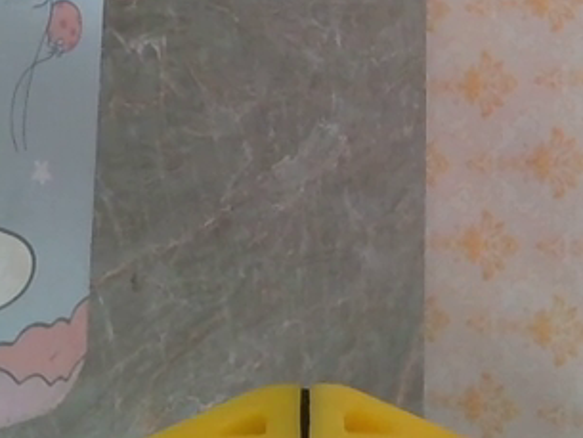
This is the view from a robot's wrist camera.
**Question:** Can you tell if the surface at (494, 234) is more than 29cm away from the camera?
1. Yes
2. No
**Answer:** 1. Yes

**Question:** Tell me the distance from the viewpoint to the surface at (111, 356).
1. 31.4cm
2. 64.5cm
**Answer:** 1. 31.4cm

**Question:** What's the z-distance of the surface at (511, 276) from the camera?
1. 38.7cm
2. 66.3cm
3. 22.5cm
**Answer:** 2. 66.3cm

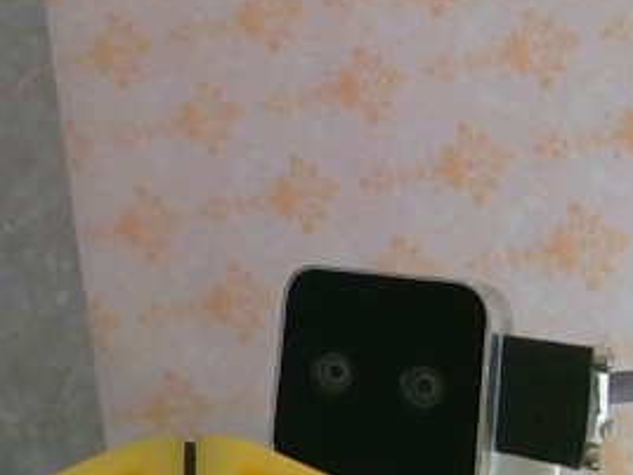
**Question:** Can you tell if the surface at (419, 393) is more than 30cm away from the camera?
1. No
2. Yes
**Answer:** 1. No

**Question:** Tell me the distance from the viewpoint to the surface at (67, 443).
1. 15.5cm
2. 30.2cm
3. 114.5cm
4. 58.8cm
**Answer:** 4. 58.8cm

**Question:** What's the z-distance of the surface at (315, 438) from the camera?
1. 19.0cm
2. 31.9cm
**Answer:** 1. 19.0cm

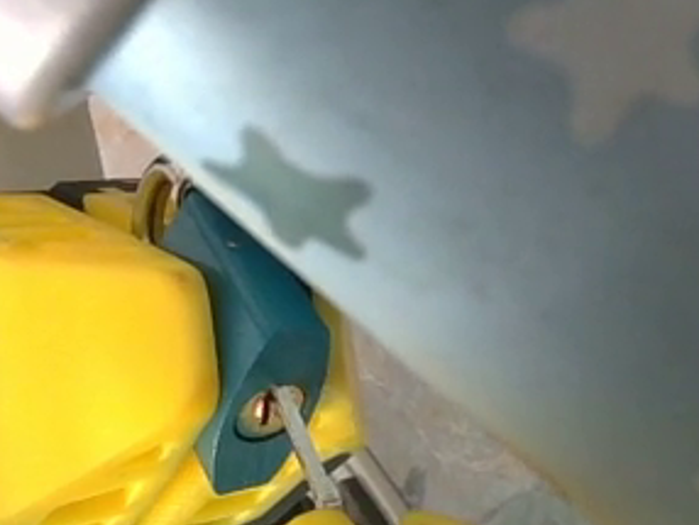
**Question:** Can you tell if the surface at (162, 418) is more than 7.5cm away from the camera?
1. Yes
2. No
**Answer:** 1. Yes

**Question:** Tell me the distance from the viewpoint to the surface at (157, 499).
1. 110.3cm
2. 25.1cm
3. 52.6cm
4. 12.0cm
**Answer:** 4. 12.0cm

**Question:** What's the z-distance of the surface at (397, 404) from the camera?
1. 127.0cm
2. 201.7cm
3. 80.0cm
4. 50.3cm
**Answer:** 4. 50.3cm

